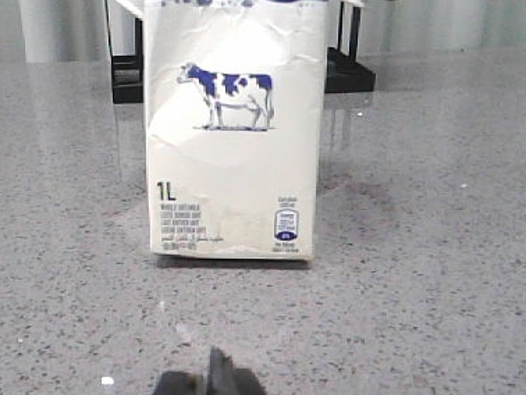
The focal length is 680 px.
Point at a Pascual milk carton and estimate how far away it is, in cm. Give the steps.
Position in the image: (235, 22)
Endpoints: (145, 107), (320, 107)
Size in the image = 320 − 145 = 175 px
True size ≈ 7.1 cm
Distance from the camera = focal length × true size / size in the image = 680 × 7.1 / 175 = 27.6 cm
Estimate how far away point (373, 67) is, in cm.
67.8
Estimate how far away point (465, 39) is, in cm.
75.5
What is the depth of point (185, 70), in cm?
27.2
